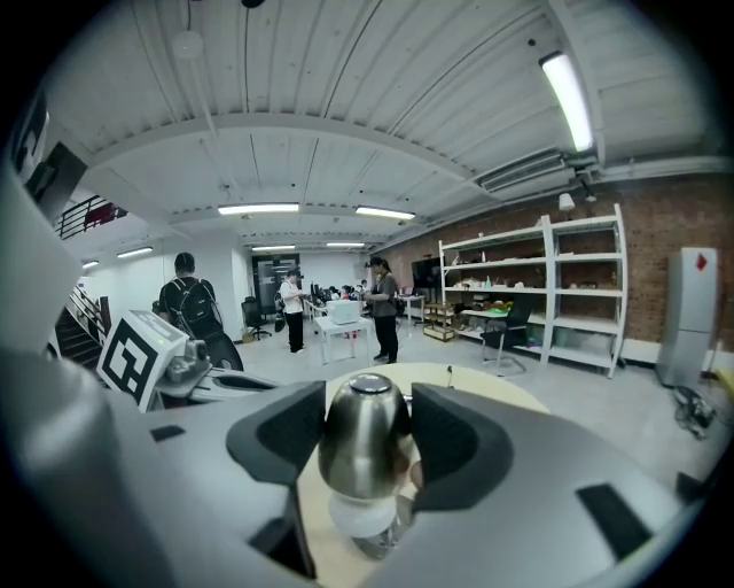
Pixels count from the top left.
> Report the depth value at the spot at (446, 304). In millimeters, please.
about 3236 mm
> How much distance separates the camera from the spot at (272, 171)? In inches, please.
about 72.6 in
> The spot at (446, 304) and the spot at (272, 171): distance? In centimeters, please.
about 365.7 cm
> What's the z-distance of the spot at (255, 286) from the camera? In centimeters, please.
about 501.3 cm
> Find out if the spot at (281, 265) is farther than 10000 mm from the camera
no
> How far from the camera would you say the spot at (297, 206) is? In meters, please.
about 2.179 m
